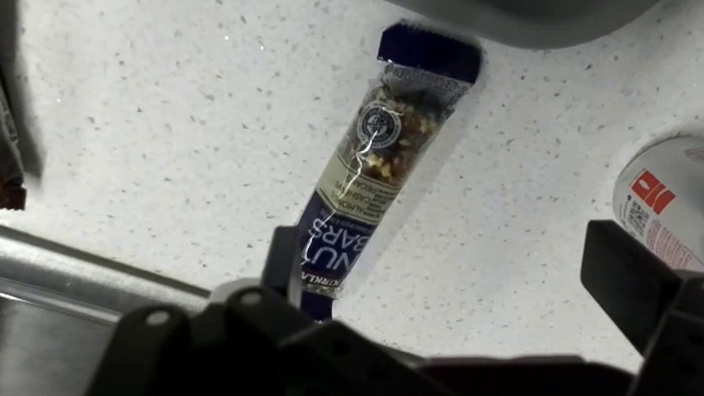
distance camera to the spot at pixel column 118, row 108: 226 mm
extra depth of the spot at pixel column 342, row 267 over the spot at pixel column 610, row 282: 122 mm
how much farther the spot at pixel column 58, row 249 is than the spot at pixel column 608, row 222: 110 mm
estimated 3D distance, the spot at pixel column 608, row 222 to the spot at pixel column 39, row 24: 217 mm
